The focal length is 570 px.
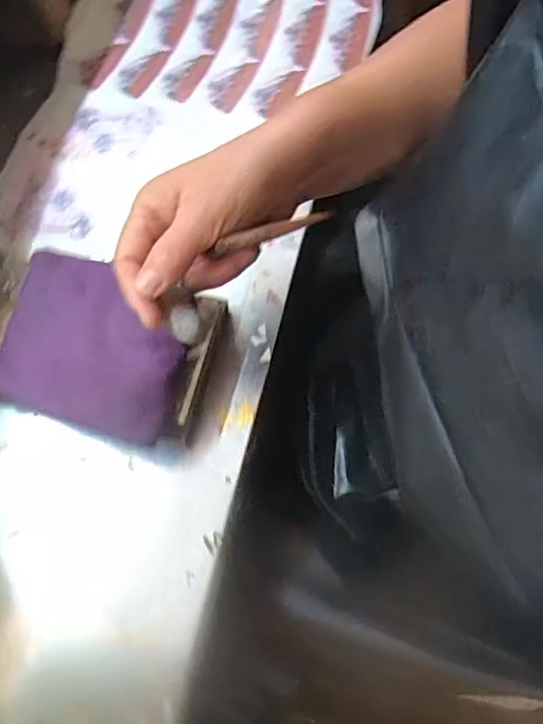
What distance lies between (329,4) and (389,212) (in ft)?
1.163

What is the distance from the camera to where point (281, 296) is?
0.468m

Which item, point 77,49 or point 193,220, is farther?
point 77,49

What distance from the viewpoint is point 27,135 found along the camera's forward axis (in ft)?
1.702

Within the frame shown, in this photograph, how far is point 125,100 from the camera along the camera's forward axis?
0.531 meters

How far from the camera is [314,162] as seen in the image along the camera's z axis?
34.9 cm

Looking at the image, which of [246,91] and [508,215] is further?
[246,91]

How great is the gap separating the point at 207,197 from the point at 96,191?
230 millimetres

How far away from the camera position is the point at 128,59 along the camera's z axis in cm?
55.6

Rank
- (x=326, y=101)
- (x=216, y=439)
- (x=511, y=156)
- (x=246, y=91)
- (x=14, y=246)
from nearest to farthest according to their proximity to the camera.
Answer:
1. (x=511, y=156)
2. (x=326, y=101)
3. (x=216, y=439)
4. (x=14, y=246)
5. (x=246, y=91)

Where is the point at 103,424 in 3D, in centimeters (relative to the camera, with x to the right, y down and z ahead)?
(-11.7, 4.2, 39.2)

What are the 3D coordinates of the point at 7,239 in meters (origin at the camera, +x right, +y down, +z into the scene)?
(-0.226, -0.106, 0.481)

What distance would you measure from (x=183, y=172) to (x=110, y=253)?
7.13 inches

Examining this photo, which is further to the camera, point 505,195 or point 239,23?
point 239,23

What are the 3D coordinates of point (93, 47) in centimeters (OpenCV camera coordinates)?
(-17.9, -31.6, 56.4)

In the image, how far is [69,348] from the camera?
39.4 cm

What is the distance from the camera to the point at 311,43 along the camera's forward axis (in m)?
0.548

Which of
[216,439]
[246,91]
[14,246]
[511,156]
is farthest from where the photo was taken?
[246,91]

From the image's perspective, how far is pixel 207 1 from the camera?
1.884 feet

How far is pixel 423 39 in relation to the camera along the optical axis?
15.18 inches

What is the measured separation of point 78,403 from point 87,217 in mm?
187

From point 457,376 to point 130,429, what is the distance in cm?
22.1

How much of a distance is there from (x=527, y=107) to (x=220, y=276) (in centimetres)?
18.5
